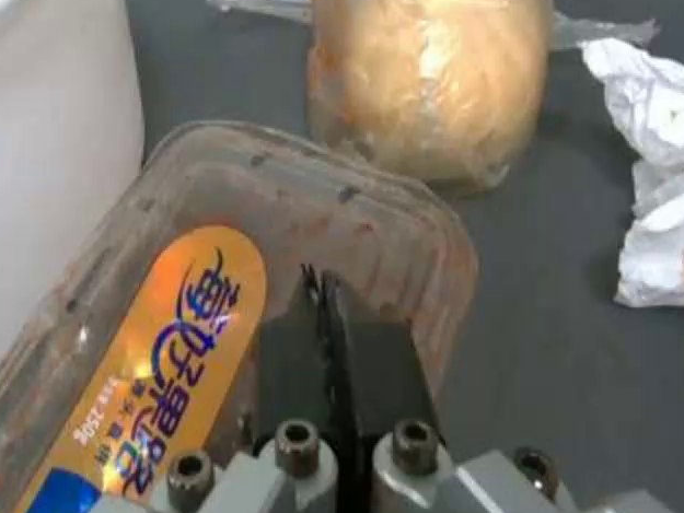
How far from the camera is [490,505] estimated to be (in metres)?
0.073

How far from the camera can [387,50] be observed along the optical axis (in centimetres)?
19.8

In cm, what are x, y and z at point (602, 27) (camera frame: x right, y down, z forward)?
(10.7, -7.1, 24.2)

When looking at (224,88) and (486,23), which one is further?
(224,88)

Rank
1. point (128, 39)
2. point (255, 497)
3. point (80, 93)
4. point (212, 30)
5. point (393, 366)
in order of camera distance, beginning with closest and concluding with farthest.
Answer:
point (255, 497)
point (393, 366)
point (80, 93)
point (128, 39)
point (212, 30)

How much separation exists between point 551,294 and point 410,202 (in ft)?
0.171

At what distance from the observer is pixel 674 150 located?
7.27 inches

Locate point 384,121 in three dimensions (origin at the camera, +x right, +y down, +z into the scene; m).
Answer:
(0.015, -0.037, 0.203)

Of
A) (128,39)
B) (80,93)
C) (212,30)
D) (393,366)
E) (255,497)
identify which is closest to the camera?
(255,497)

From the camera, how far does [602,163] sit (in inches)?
8.45

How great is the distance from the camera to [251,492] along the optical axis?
74 millimetres

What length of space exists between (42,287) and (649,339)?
0.668ft

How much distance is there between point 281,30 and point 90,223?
139 millimetres

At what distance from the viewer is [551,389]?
0.546ft

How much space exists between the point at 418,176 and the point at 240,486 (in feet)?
0.481

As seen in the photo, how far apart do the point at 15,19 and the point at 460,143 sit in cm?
14.7

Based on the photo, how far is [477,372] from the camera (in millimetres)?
171

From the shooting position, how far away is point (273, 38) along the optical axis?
0.941ft

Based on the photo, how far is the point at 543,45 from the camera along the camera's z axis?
0.684ft

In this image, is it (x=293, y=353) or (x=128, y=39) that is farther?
(x=128, y=39)

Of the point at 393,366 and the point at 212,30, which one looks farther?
the point at 212,30

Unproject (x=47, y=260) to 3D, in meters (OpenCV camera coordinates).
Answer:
(-0.107, 0.001, 0.182)

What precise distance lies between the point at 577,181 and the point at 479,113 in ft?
0.142
